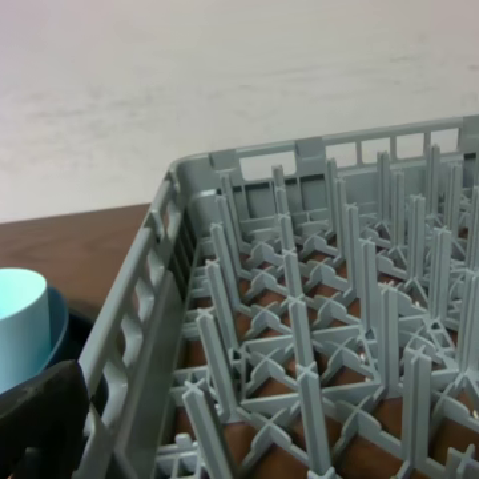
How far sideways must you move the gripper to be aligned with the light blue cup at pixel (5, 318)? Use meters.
0.183 meters left.
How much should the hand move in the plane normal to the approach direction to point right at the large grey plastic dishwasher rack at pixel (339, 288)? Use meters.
0.035 meters right / 0.132 meters down.
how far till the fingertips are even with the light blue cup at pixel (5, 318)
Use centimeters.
Approximately 14.7 centimeters.
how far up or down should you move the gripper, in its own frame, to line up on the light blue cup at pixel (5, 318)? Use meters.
0.084 meters down.
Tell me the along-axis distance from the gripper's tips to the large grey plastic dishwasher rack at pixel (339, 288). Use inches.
Approximately 10.4 inches.
